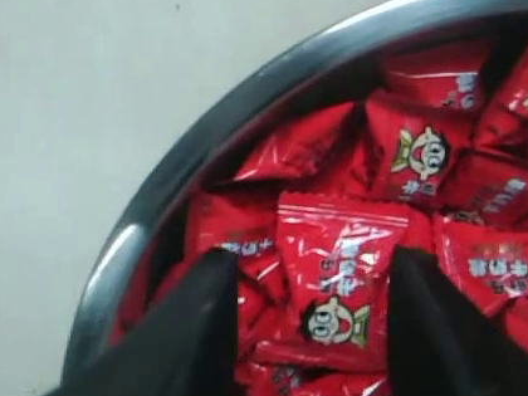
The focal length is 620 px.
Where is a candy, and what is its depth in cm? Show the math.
Position in the image: (438, 77)
Edges: (383, 60), (479, 75)
Apparent size = √((479 − 383)² + (75 − 60)²) = 97 px
Actual size ≈ 2.5 cm
Depth = focal length × actual size ÷ apparent size = 620 × 2.5 ÷ 97 = 16.0 cm
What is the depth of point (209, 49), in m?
0.172
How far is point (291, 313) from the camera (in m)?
0.149
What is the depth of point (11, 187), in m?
0.179
